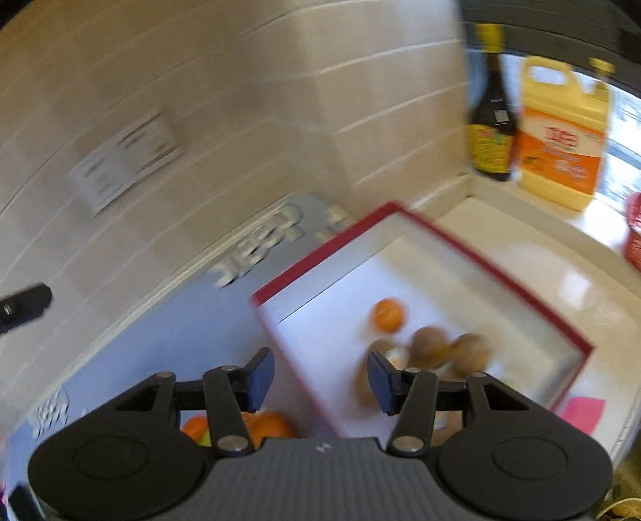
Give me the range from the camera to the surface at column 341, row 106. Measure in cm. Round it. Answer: ~28 centimetres
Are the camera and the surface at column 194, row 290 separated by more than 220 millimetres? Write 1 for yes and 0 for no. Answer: 1
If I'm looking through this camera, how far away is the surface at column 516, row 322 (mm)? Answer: ~268 millimetres
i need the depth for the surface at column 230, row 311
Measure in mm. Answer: ~421 millimetres
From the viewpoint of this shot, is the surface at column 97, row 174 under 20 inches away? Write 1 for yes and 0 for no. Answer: 1
